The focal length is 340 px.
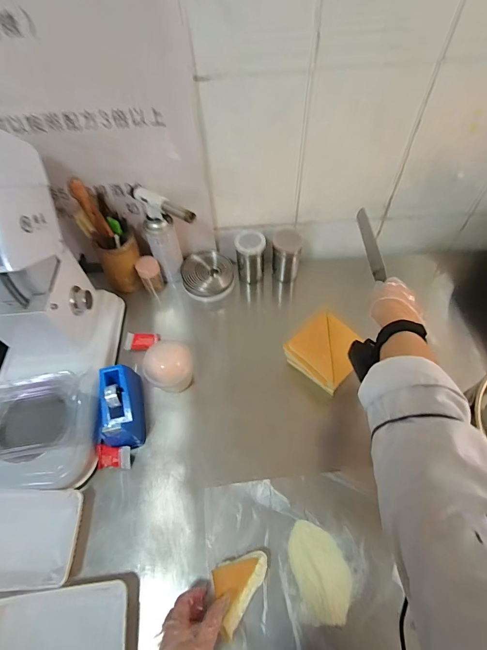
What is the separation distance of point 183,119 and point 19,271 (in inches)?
14.54

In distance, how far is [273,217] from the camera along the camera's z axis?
0.755 m

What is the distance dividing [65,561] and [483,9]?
3.275ft

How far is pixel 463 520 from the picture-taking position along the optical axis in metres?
0.215

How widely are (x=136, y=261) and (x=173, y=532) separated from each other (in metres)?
0.536

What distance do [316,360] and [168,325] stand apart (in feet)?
1.801

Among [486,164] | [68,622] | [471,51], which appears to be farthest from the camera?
[486,164]

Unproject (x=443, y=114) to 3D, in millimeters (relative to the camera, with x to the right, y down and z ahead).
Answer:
(347, -366, 592)

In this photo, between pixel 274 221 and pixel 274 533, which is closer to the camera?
pixel 274 533

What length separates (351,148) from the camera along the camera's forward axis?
0.643 meters

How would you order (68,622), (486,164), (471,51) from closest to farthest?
(68,622) < (471,51) < (486,164)

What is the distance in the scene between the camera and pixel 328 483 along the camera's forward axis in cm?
57.2

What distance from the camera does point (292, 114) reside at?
585mm

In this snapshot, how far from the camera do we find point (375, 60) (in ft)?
1.725

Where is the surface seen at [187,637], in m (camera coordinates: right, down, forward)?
(-0.067, 0.372, 0.405)

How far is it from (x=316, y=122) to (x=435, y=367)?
47.9cm

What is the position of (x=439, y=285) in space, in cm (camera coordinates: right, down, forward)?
(53.8, -10.8, 93.5)

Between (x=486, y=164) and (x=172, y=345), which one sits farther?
(x=486, y=164)

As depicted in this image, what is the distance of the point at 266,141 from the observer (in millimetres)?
623

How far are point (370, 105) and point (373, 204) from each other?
0.209 meters

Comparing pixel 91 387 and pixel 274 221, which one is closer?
pixel 91 387

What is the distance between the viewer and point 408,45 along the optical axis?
0.509 m

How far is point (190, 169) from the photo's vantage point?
657 mm
